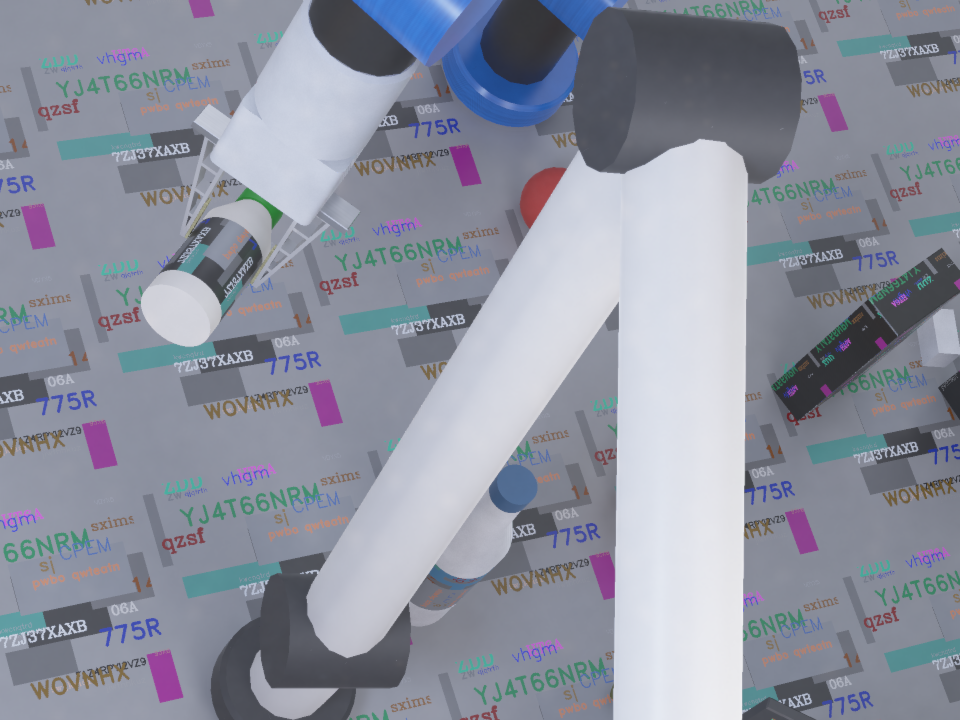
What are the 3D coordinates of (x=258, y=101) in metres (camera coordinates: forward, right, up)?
(1.434, -0.129, 0.150)

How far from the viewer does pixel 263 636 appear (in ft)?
5.658

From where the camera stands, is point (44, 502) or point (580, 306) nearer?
point (580, 306)

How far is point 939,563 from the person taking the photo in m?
2.086

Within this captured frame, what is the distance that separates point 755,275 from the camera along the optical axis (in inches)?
84.33

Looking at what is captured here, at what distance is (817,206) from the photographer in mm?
2195

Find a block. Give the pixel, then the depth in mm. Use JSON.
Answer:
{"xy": [939, 339], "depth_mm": 2145}

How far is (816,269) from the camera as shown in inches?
85.30

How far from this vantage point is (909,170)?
7.371 feet

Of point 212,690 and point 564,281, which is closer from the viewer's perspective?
point 564,281

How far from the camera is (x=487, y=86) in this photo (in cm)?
208.4

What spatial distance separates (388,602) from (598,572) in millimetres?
397

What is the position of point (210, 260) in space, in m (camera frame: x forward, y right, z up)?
(1.533, -0.168, 0.062)

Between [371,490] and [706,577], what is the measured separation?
0.433m

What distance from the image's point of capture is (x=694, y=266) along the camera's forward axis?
1166mm

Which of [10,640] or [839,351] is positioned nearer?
[10,640]

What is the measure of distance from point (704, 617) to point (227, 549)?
77.8 cm

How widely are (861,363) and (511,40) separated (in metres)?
0.394
